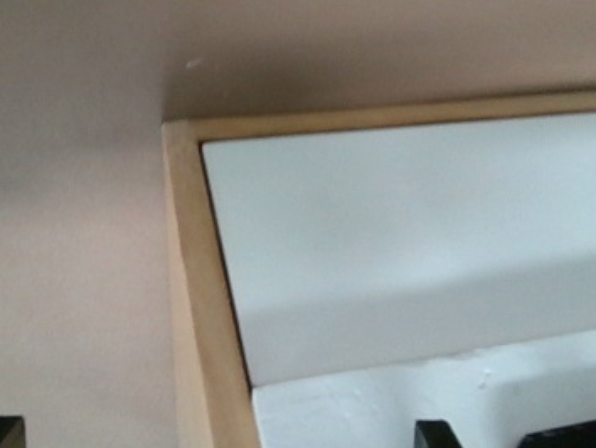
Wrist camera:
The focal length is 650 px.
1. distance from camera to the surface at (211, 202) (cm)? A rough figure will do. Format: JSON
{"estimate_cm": 22}
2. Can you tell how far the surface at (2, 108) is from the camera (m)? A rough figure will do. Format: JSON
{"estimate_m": 0.22}
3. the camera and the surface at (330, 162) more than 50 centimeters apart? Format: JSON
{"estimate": false}
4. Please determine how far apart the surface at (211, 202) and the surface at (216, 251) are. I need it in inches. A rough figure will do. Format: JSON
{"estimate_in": 1}
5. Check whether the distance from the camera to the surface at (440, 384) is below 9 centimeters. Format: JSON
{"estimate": false}
